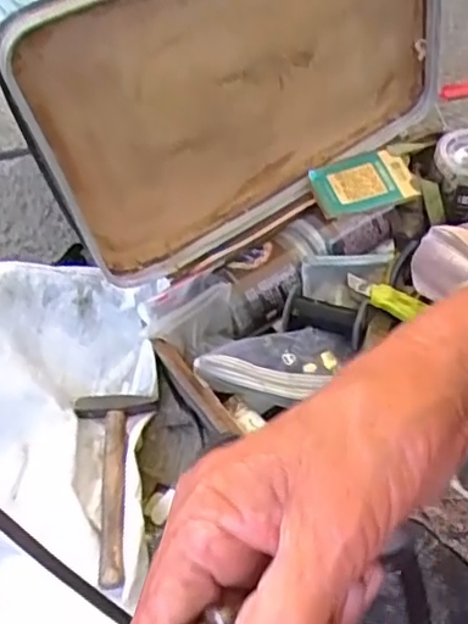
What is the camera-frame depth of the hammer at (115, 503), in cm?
79.6
